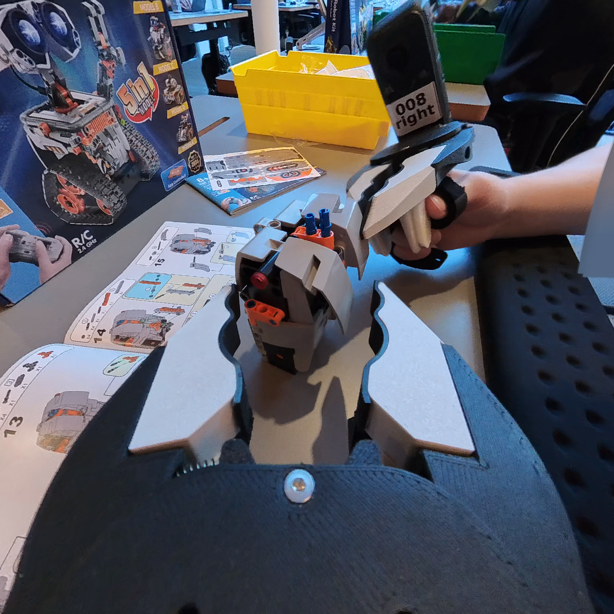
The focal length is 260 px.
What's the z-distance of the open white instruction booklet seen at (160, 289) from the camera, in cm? 25.2 centimetres.
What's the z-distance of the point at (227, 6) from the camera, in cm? 448.9 centimetres.
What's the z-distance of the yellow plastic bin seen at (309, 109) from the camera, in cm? 46.5 centimetres.
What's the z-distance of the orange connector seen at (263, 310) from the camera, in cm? 13.7 centimetres.
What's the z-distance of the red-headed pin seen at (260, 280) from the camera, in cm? 11.6 centimetres.
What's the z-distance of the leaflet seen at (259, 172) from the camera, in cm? 41.7 centimetres.
